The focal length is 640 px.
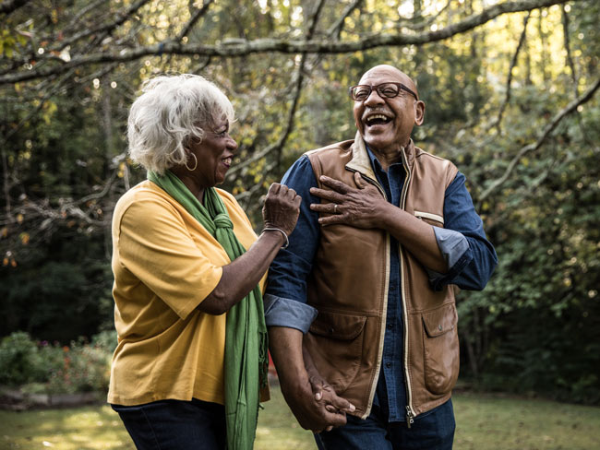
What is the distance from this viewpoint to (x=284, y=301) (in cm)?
215

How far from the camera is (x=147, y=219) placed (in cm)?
191

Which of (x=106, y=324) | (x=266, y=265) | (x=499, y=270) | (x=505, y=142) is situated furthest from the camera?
(x=106, y=324)

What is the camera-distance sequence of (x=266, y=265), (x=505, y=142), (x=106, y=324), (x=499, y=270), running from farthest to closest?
(x=106, y=324) > (x=499, y=270) > (x=505, y=142) > (x=266, y=265)

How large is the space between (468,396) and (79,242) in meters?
9.53

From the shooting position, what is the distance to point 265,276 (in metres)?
2.29

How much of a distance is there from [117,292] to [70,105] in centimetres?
709

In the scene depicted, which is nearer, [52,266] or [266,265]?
[266,265]

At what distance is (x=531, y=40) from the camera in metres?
13.8

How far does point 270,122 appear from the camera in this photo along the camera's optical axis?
686 cm

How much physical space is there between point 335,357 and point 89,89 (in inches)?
210

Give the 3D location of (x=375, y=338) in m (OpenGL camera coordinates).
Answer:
(0.25, -0.39, -2.16)

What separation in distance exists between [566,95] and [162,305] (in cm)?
798

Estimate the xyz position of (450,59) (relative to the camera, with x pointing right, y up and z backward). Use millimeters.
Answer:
(2817, 3112, -12000)

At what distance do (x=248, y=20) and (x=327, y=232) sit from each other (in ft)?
37.8

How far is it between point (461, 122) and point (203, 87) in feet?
34.3

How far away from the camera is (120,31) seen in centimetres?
777

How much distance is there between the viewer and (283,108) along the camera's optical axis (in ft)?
21.5

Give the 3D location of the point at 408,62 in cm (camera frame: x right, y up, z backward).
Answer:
(150, 226, -884)

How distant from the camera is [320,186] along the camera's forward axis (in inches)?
89.7

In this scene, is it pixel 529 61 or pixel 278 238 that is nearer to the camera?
pixel 278 238

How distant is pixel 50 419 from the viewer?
28.0 feet

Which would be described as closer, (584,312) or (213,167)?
(213,167)
